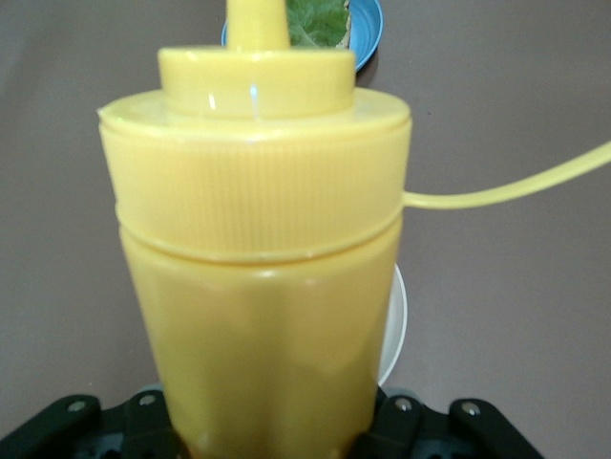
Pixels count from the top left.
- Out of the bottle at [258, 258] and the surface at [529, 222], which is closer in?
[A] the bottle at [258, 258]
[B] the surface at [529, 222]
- A
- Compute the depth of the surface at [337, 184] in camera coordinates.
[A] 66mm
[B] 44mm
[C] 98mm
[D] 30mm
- A
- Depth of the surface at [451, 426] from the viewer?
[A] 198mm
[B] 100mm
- B
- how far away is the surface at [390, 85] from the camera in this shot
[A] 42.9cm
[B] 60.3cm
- A
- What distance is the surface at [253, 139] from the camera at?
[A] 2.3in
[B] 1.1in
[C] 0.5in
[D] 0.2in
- A
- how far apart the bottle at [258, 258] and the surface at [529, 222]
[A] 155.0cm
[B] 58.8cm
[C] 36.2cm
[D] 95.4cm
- C
